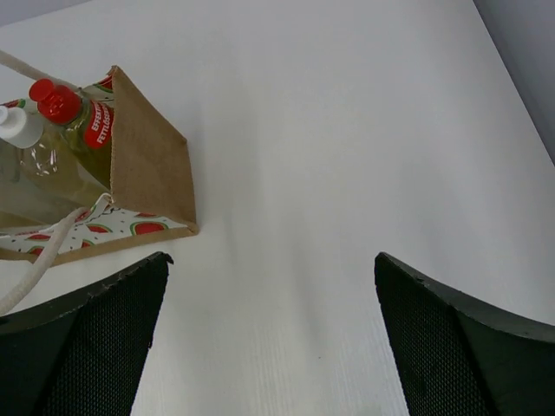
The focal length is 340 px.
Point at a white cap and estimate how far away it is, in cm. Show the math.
Location: (22, 127)
Edge pixels: (21, 108), (21, 147)
Size in pixels = 147 - 108 = 39 px
True size ≈ 3.3 cm
Depth = focal length · true size / size in pixels = 340 · 3.3 / 39 = 28.8 cm
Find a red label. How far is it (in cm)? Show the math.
Location: (97, 138)
Edge pixels: (95, 149), (103, 104)
Size in pixels = √((103 - 95)² + (149 - 104)²) = 46 px
True size ≈ 4.0 cm
Depth = focal length · true size / size in pixels = 340 · 4.0 / 46 = 29.6 cm
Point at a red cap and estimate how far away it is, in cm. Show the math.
Location: (58, 103)
Edge pixels: (42, 112), (67, 87)
Size in pixels = √((67 - 42)² + (112 - 87)²) = 35 px
True size ≈ 2.8 cm
Depth = focal length · true size / size in pixels = 340 · 2.8 / 35 = 27.2 cm
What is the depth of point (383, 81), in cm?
45.2
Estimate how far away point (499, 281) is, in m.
0.358
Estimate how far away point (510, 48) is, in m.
0.446
